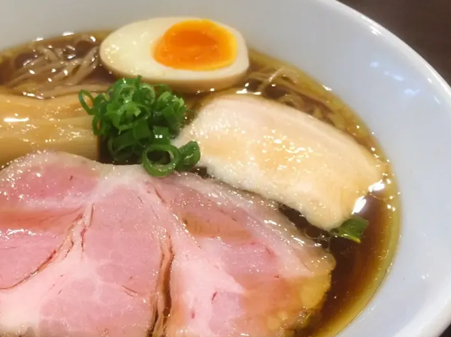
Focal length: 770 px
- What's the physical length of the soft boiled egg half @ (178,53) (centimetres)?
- ~5.3 centimeters.
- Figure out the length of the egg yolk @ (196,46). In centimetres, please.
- ~2.9 centimeters.
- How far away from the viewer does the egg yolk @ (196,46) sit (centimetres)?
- ~27.8 centimeters.
